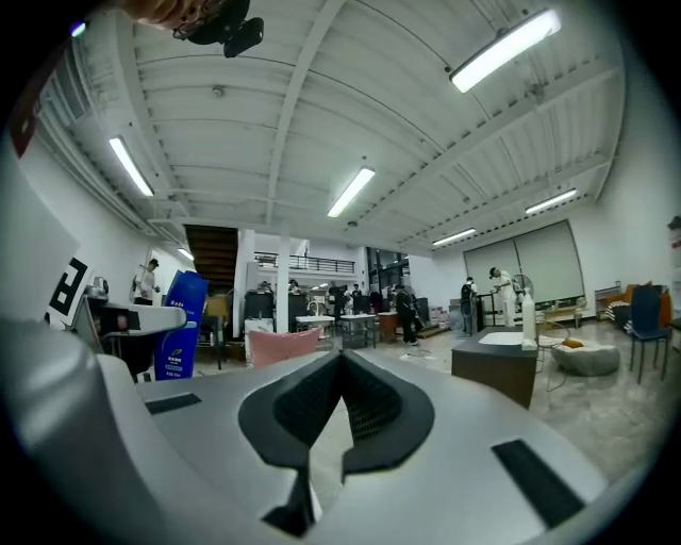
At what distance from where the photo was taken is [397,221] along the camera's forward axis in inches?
143.65

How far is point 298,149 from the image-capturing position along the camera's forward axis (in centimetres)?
172.3

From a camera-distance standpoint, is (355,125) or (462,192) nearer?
(355,125)

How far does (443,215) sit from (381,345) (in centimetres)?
348.3

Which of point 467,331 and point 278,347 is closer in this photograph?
point 278,347

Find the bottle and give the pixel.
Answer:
[182, 346]

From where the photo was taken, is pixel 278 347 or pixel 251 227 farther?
pixel 251 227

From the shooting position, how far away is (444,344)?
3199 mm

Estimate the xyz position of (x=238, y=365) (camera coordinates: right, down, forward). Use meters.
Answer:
(-1.752, 1.624, 2.205)

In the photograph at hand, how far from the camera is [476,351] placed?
0.682m

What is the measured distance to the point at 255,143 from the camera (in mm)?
1534

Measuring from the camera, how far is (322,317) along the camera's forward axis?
338.5 cm

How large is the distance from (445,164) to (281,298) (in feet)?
11.542

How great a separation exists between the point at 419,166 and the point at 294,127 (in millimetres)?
1755

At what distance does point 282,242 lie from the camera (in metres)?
3.355

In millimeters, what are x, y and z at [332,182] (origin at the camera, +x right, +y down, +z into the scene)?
(-161, -1385, 2372)

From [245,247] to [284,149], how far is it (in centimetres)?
257.8

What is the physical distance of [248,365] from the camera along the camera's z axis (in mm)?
2181
